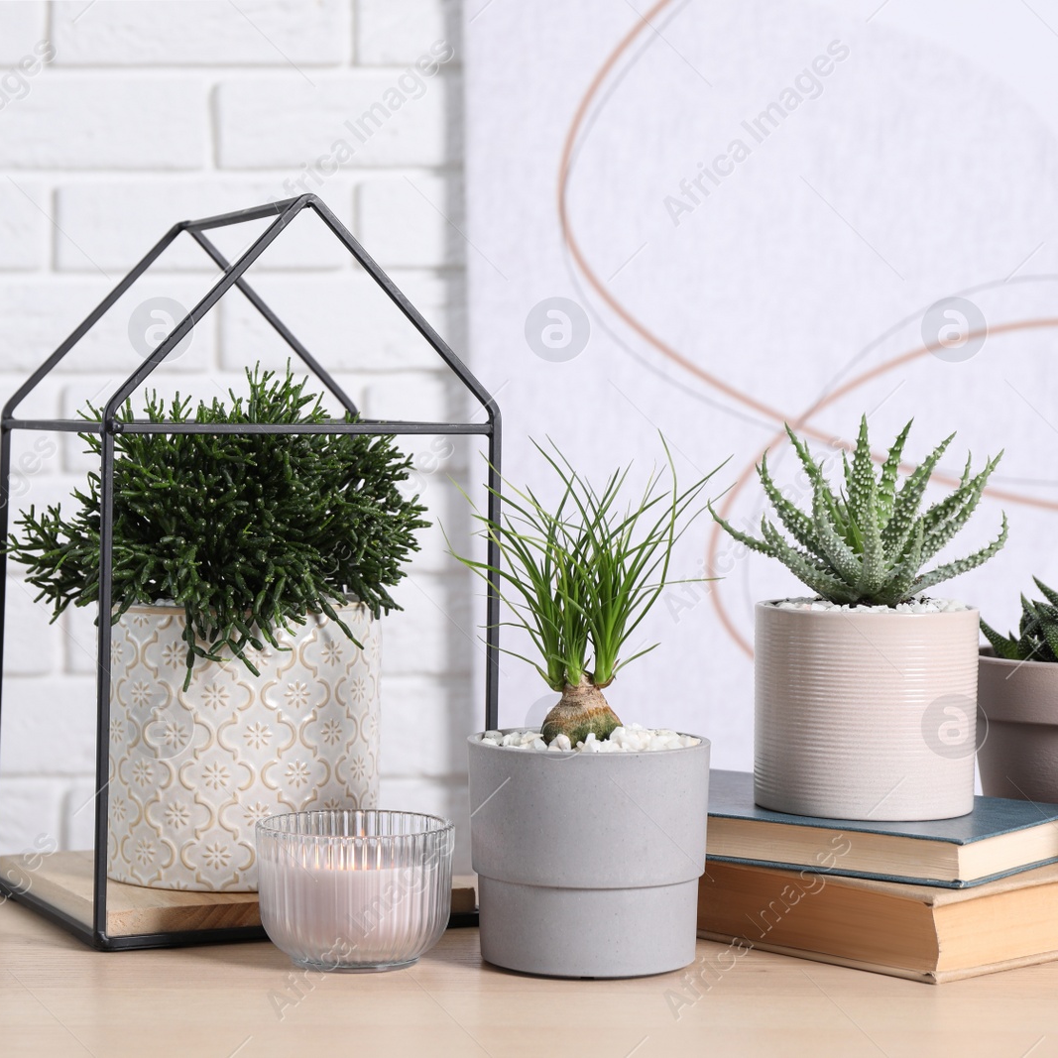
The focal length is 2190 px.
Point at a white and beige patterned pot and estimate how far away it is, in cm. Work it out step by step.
Pixel: (233, 743)
Endpoints: (110, 832), (380, 642)
Size in the image = sqrt((380 - 110)^2 + (832 - 642)^2) = 330 px
True size: about 15.8 cm
Depth = focal length * true size / size in the image = 2190 * 15.8 / 330 = 104.9 cm
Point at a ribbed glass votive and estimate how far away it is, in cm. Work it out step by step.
Pixel: (354, 885)
Endpoints: (261, 885), (452, 887)
Size in the image = sqrt((452 - 261)^2 + (887 - 885)^2) = 191 px
True size: about 8.6 cm
Depth = focal length * true size / size in the image = 2190 * 8.6 / 191 = 98.6 cm
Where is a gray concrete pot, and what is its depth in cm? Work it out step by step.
Pixel: (587, 857)
Endpoints: (470, 832), (695, 882)
Size in the image = sqrt((695 - 470)^2 + (882 - 832)^2) = 230 px
True size: about 10.2 cm
Depth = focal length * true size / size in the image = 2190 * 10.2 / 230 = 97.1 cm
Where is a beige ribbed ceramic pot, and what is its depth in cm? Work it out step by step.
Pixel: (867, 713)
Endpoints: (757, 695), (975, 730)
Size in the image = sqrt((975 - 757)^2 + (730 - 695)^2) = 221 px
True size: about 10.2 cm
Depth = focal length * true size / size in the image = 2190 * 10.2 / 221 = 101.1 cm
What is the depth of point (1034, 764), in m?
1.073
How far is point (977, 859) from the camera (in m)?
0.974
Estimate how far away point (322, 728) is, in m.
1.056
